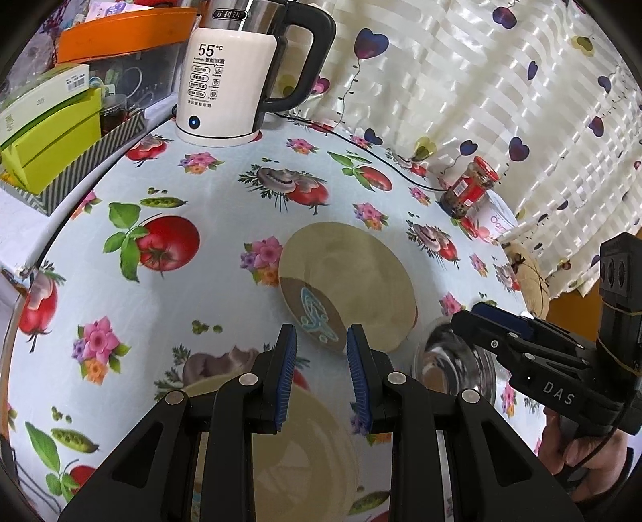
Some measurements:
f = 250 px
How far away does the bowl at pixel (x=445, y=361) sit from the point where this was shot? 238 mm
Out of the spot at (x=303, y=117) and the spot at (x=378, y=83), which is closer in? the spot at (x=378, y=83)
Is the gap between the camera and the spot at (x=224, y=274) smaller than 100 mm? no
